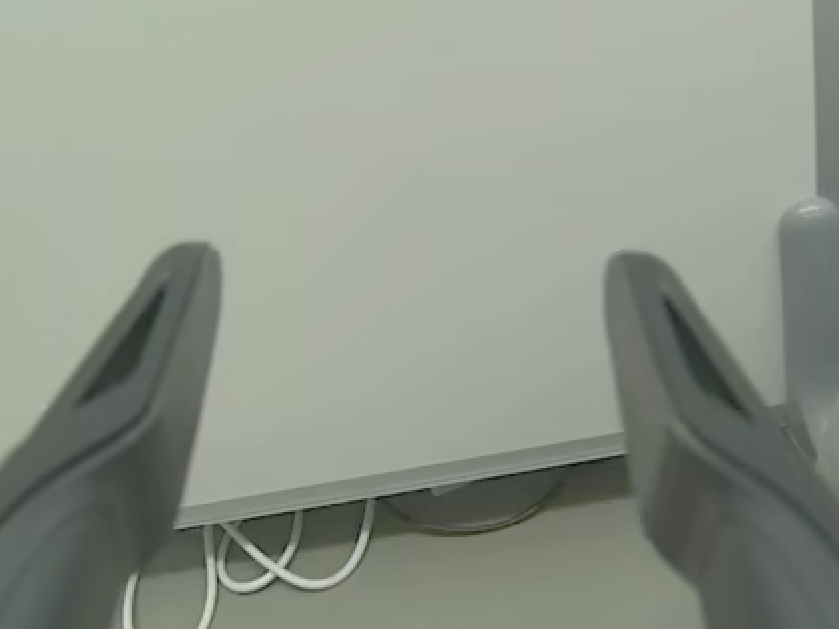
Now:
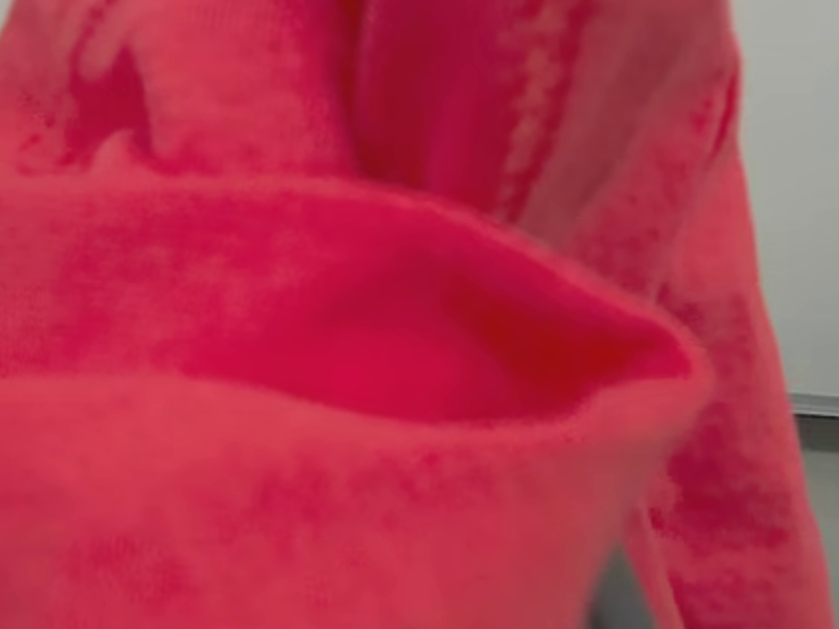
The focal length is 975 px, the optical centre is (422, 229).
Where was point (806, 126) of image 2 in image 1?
[552, 149]
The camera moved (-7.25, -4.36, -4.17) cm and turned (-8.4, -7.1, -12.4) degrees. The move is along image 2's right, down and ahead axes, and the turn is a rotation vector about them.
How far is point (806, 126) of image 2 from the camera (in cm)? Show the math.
Match in image 1: (552, 149)
Lens distortion: small
With the camera's turn undone = (552, 149) rotated by (8.4, 7.1, 12.4) degrees = (712, 44)
Parallax in x = 712 - 806 = -94 px
Pixels from centre = 712 - 422 = 290 px
Depth = (focal length × move right - pixels from centre × move ahead) / parallax = (975 × (-7.25) - 290 × (-4.17)) / (-94) = (-7068.75 - (-1209.3)) / (-94) = -5859.45 / (-94) = 62.3 cm
